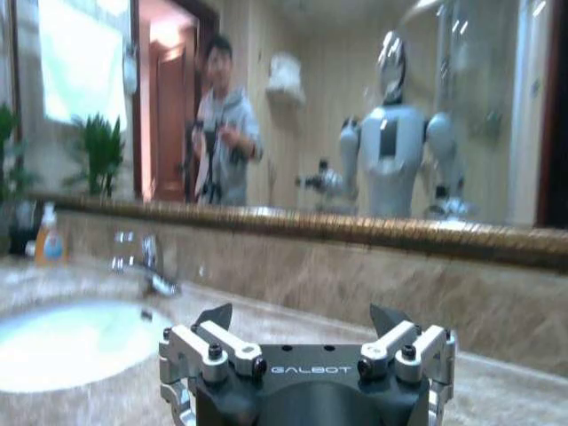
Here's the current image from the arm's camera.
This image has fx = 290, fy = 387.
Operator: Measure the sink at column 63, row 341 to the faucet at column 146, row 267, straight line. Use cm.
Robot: around 21.9 cm
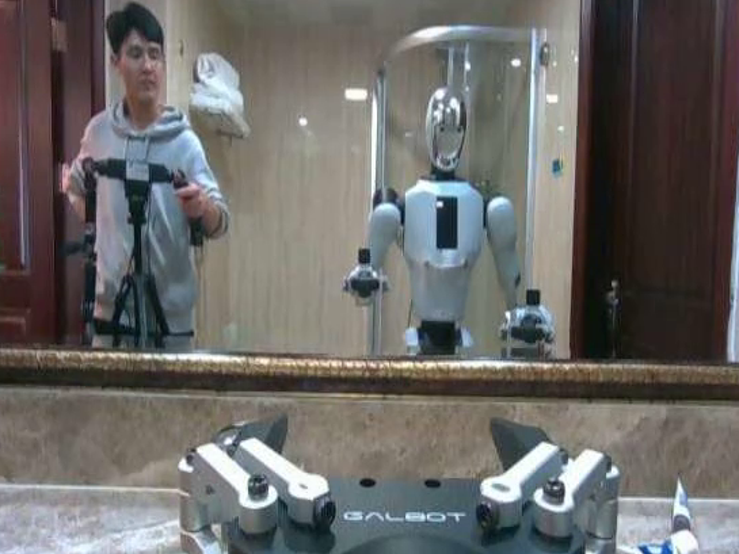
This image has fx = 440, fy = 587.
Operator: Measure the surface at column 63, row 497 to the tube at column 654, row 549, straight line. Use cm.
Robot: around 53.6 cm
